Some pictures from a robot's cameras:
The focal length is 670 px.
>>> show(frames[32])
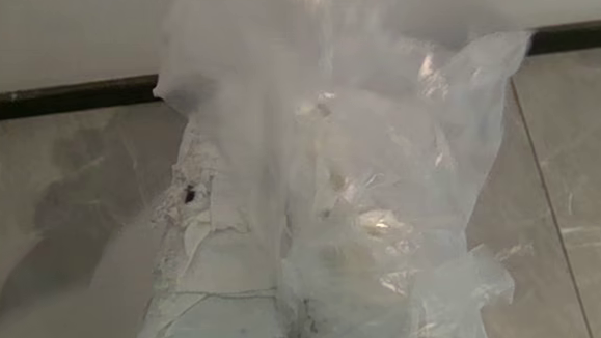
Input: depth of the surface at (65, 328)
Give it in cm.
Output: 69
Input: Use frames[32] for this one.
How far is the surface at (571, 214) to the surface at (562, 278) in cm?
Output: 7
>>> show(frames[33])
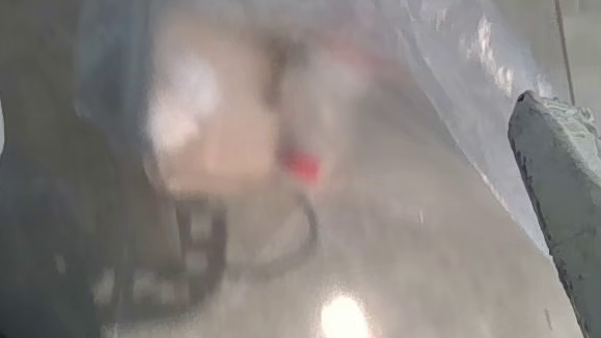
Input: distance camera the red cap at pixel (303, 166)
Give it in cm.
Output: 62
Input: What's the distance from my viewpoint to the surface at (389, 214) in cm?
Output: 68
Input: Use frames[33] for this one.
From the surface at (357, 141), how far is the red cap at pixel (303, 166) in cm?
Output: 7
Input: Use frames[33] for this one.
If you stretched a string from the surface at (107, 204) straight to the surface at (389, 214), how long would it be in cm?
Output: 28
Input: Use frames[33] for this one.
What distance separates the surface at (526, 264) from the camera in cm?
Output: 70
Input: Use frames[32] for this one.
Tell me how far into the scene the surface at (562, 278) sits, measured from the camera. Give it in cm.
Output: 75
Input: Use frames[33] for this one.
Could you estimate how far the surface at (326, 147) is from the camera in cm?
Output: 65
